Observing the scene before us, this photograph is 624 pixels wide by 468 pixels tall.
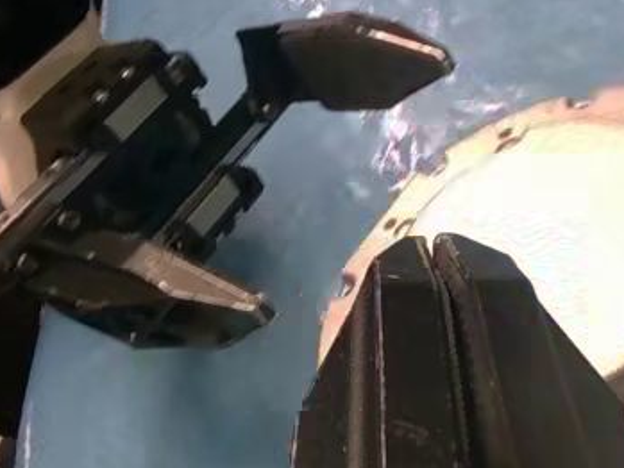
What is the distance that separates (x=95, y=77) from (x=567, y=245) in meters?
0.139

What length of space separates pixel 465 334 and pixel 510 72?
0.198 metres

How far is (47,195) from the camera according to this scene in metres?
0.178

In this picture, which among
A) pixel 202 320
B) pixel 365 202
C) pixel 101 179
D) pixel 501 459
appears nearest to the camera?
pixel 501 459

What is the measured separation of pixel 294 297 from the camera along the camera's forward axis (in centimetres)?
24.5

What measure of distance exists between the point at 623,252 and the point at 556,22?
172mm

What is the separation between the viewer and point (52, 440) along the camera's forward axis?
27.4cm

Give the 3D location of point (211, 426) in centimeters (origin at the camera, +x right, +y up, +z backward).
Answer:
(-3.2, -6.2, -23.6)

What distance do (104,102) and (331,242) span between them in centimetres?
9.5

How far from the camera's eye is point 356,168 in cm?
26.6

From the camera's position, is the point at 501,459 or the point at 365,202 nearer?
the point at 501,459

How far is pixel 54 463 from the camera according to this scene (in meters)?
0.267

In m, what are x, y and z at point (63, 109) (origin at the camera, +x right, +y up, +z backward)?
(-0.066, 0.033, -0.189)

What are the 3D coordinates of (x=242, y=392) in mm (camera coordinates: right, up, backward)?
(-22, -51, -236)

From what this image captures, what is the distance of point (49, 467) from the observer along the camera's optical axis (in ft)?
0.877

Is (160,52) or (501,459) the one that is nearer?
(501,459)

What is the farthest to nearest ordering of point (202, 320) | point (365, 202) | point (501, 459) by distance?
point (365, 202)
point (202, 320)
point (501, 459)

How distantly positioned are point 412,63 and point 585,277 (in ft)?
0.279

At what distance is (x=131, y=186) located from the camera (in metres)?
0.195

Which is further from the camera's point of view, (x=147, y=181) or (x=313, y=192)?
(x=313, y=192)

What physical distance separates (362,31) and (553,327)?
124mm

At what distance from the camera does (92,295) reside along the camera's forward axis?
6.31 inches

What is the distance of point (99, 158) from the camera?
18.6 cm
